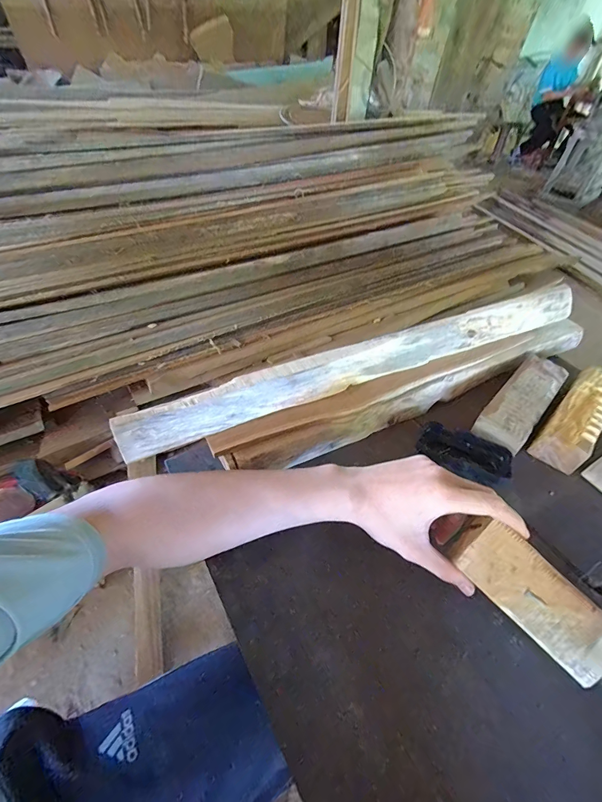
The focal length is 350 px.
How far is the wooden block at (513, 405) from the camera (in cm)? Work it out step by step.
Edge pixels: (547, 359), (493, 442)
Physical size ≈ 13.9 cm
Size in the image = √((547 - 493)² + (442 - 359)²) = 99 px
Depth = focal length × physical size / size in the image = 350 × 13.9 / 99 = 49.1 cm
